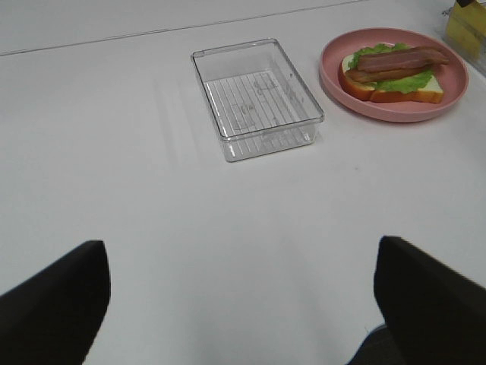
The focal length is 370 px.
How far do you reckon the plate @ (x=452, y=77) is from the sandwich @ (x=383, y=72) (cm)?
10.8

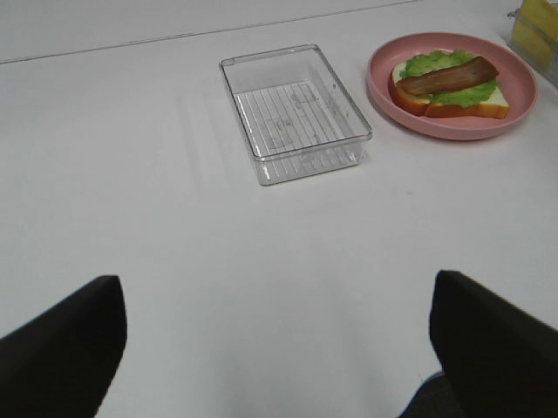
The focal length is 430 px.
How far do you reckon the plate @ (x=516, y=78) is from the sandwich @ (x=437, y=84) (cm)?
11.7

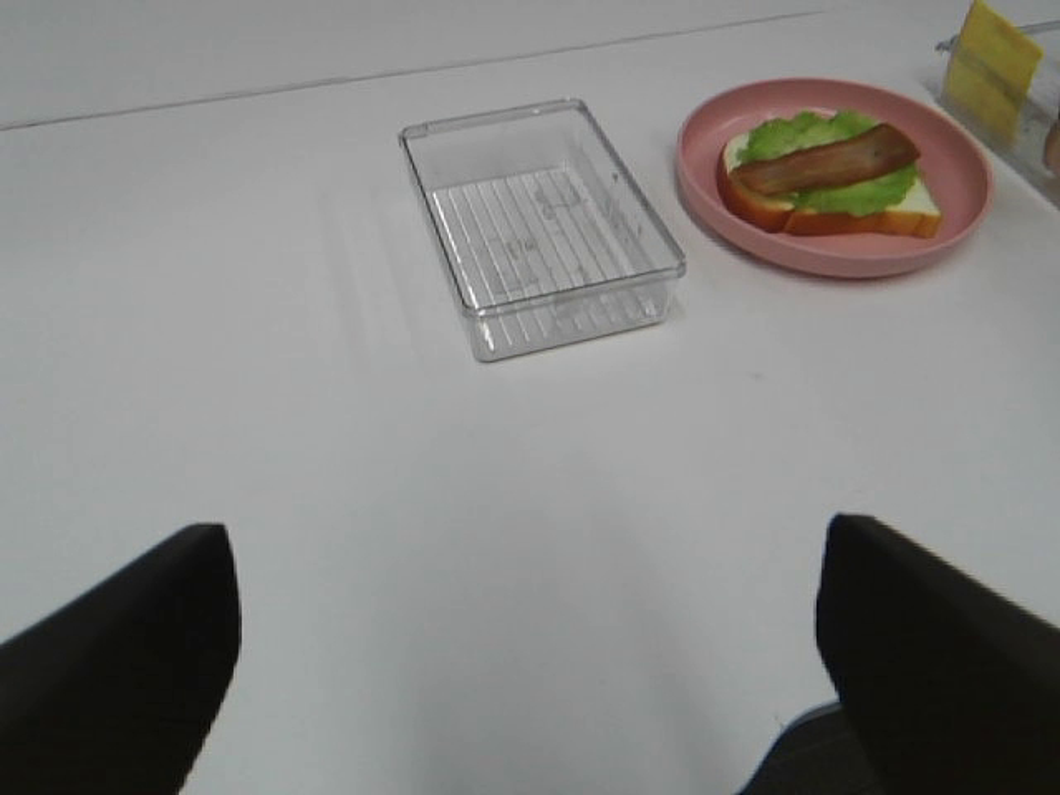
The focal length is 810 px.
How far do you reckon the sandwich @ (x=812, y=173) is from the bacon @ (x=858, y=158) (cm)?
3.5

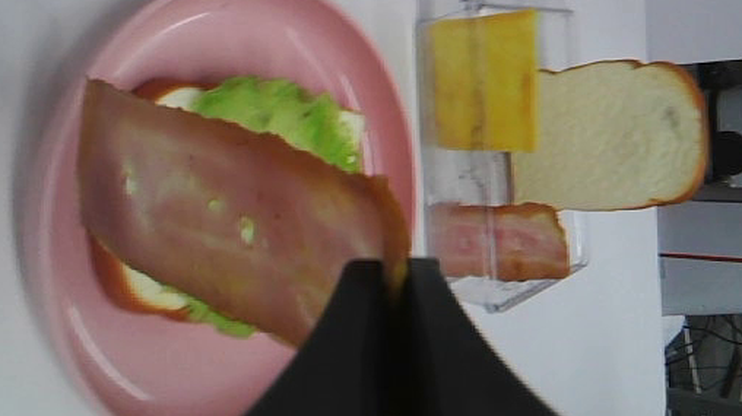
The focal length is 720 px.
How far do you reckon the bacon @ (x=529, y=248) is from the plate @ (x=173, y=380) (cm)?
20.2

